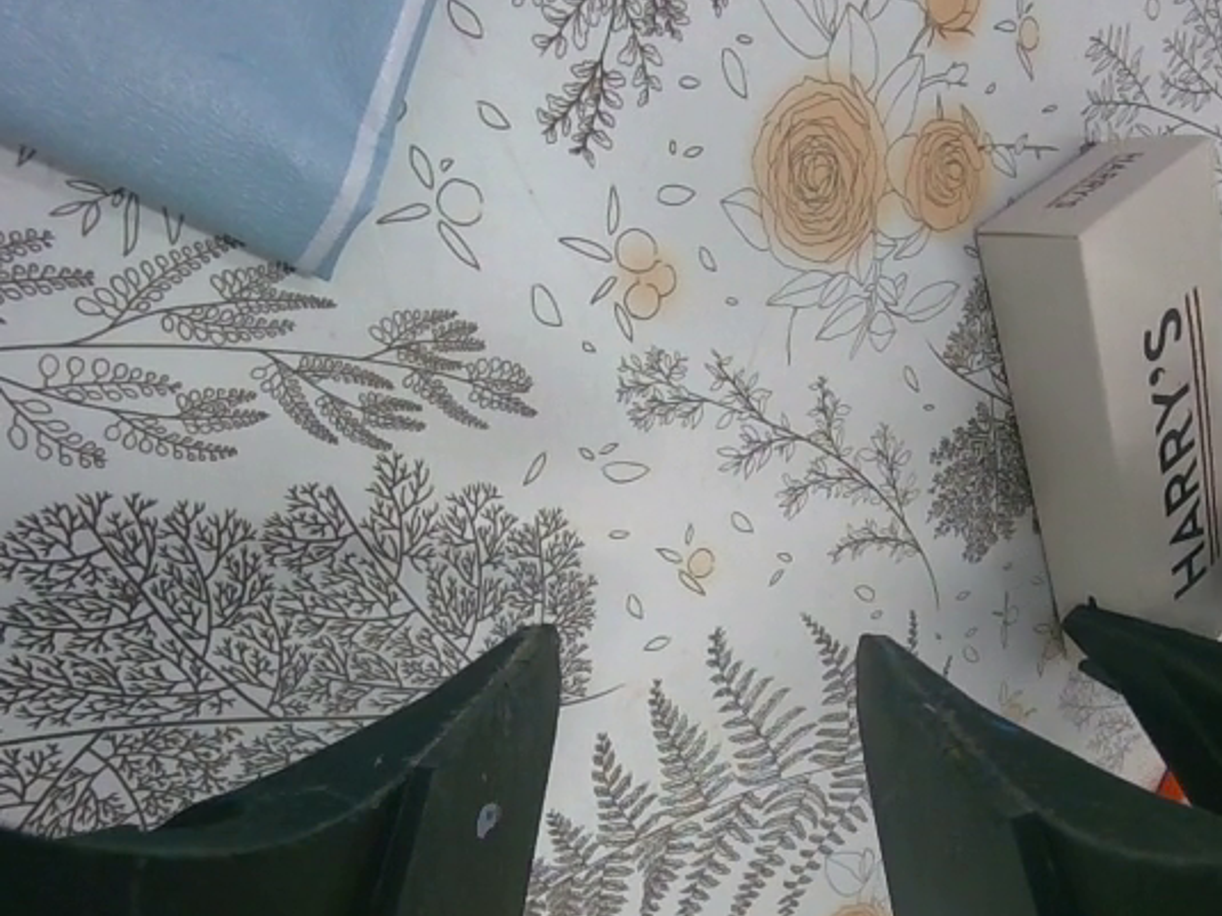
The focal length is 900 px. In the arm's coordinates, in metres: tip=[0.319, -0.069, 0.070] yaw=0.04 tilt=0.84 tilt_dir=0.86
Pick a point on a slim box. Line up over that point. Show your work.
Slim box: at (1104, 261)
Where the gripper would land: (557, 568)
Error right in the image ≈ 0.132 m
Error up in the image ≈ 0.063 m
Image right, in the arm's axes = (cos(yaw), sin(yaw)) = (cos(0.04), sin(0.04)) = (0.999, 0.040)
Image up, in the arm's axes = (-sin(yaw), cos(yaw)) = (-0.040, 0.999)
Move = error right × image right + error up × image up = 0.132 × (0.999, 0.040) + 0.063 × (-0.040, 0.999) = (0.129, 0.068) m
Goal = tip + move = (0.319, -0.069) + (0.129, 0.068) = (0.448, -0.001) m
Distance to move = √(0.129² + 0.068²) = 0.146 m
Lined up before the move (within 0.02 m)? 0.146 ≥ 0.02, so no
